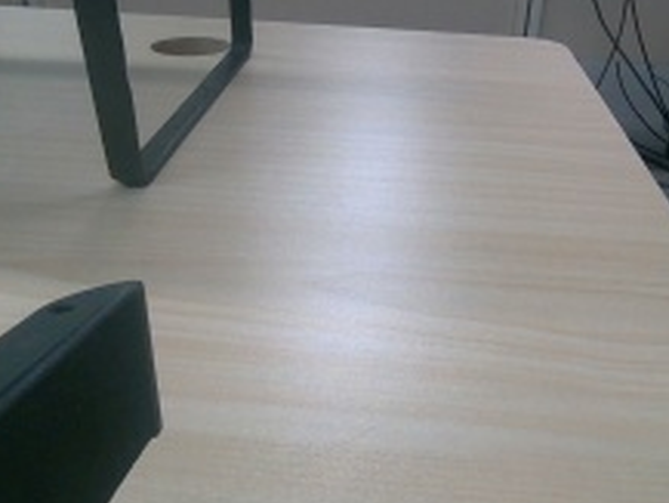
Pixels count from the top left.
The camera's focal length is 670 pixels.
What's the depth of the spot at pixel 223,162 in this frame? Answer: Looks like 26.9 centimetres.
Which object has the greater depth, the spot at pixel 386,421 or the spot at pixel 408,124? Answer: The spot at pixel 408,124, by depth.
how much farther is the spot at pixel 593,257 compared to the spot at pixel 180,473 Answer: The spot at pixel 593,257 is farther by 6.8 centimetres.
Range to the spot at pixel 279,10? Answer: Maybe 156.5 centimetres.
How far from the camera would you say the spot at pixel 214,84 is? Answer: Close to 34.1 centimetres.
